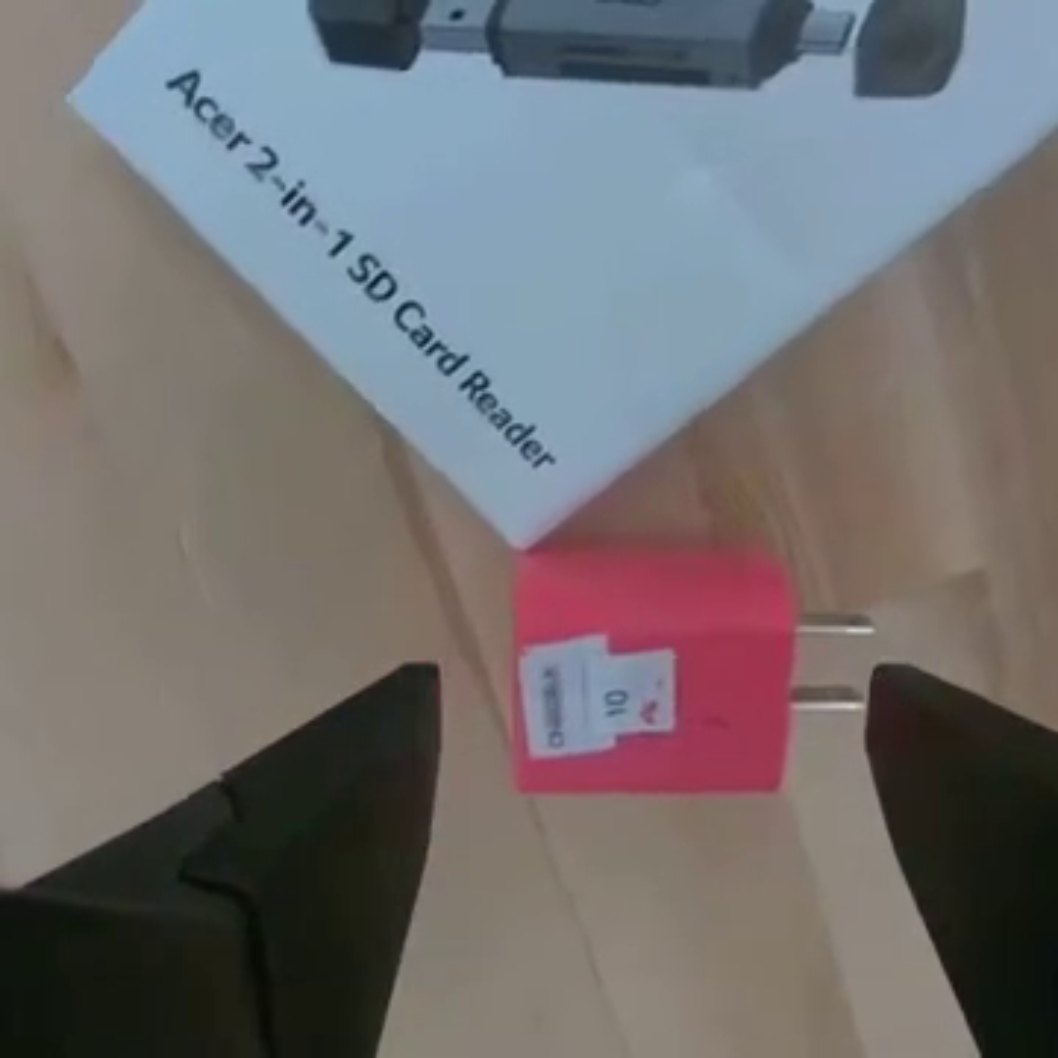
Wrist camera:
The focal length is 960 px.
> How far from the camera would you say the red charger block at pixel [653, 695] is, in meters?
The red charger block at pixel [653, 695] sits about 0.129 meters away.
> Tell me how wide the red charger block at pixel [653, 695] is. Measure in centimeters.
I'd put it at 3.7 centimeters.
